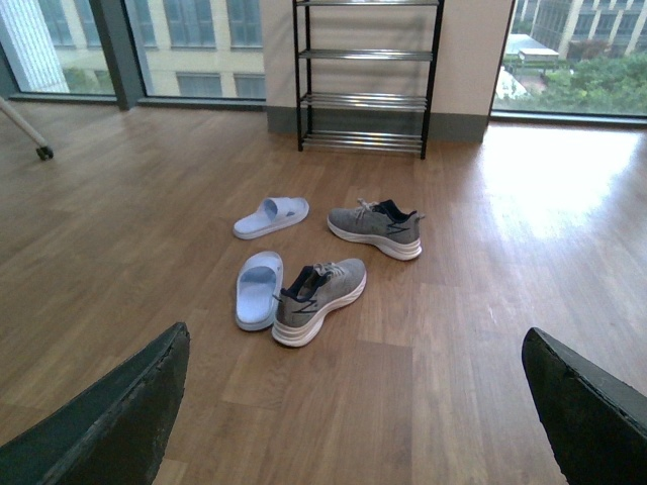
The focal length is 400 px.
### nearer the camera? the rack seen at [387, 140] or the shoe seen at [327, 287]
The shoe

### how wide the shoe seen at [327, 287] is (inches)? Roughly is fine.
4 in

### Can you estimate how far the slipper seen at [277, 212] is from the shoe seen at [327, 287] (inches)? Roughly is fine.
15 in

